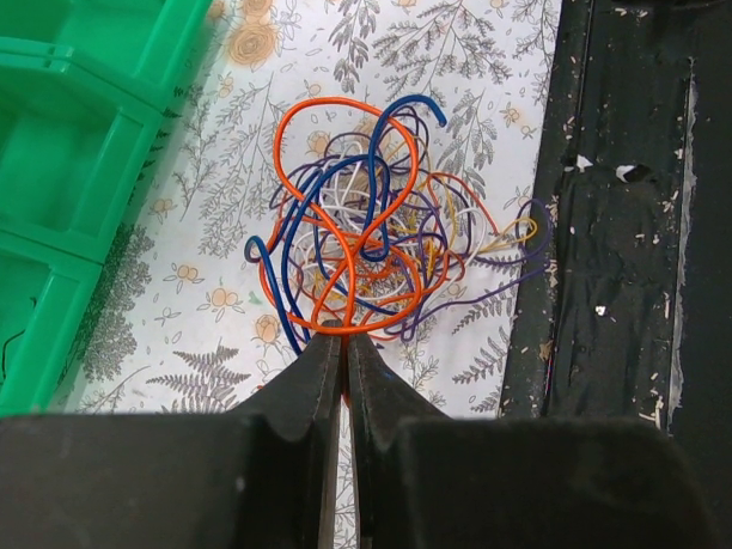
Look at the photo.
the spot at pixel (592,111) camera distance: 31.8 centimeters
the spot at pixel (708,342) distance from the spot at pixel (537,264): 10.0 centimeters
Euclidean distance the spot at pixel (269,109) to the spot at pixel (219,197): 8.0 centimeters
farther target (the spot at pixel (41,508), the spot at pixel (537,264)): The spot at pixel (537,264)
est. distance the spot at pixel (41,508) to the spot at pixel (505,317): 28.1 centimeters
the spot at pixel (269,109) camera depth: 36.2 centimeters
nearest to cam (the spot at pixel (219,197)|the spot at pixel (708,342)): The spot at pixel (708,342)
